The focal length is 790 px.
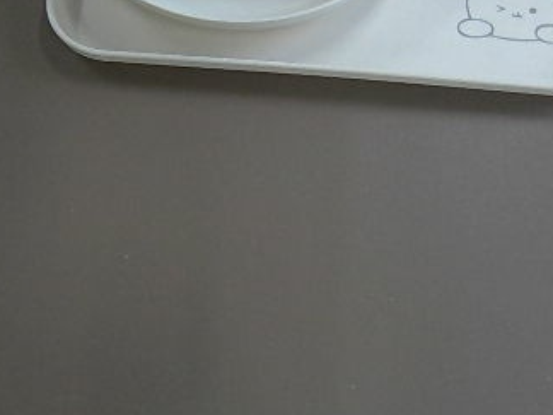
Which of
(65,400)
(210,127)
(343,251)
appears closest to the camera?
(65,400)

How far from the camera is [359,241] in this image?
384 millimetres

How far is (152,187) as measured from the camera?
1.289ft

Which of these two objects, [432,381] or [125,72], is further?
[125,72]

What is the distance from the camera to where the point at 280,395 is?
1.165 feet

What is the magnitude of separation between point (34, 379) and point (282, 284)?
0.121 metres

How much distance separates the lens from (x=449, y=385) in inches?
14.08

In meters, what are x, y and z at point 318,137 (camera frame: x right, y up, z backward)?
(0.021, 0.035, -0.404)

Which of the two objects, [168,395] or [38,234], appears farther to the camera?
[38,234]

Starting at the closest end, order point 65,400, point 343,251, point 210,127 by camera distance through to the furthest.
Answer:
1. point 65,400
2. point 343,251
3. point 210,127

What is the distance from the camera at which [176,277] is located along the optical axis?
1.232 ft

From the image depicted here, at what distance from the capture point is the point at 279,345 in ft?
1.193

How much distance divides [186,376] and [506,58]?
232mm

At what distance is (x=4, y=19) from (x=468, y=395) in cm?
30.6

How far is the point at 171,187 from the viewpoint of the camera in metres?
0.393

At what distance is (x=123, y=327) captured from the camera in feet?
1.202

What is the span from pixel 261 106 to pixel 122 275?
11.2 cm

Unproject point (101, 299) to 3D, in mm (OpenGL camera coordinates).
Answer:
(-82, -43, -371)

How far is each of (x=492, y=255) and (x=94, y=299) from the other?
0.191 metres

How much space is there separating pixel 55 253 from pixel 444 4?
9.54 inches

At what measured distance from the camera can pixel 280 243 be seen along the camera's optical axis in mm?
383

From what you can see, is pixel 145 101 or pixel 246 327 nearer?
pixel 246 327

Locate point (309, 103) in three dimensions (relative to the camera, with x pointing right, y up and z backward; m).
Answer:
(0.017, 0.054, -0.412)
